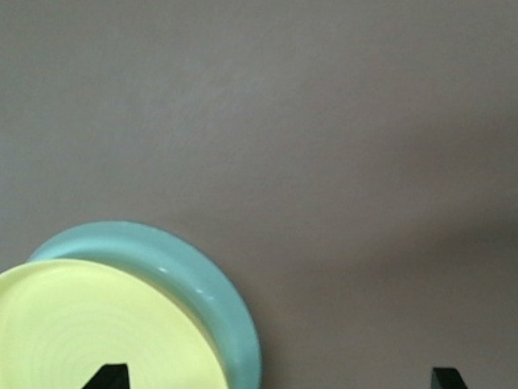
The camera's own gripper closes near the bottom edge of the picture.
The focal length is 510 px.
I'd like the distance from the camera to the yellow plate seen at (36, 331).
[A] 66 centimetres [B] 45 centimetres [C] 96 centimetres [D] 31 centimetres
D
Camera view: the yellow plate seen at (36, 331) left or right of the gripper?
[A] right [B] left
B
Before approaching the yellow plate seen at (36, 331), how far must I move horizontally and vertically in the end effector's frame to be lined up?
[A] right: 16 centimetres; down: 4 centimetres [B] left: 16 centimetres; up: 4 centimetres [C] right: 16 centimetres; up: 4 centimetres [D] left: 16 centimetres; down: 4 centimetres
D
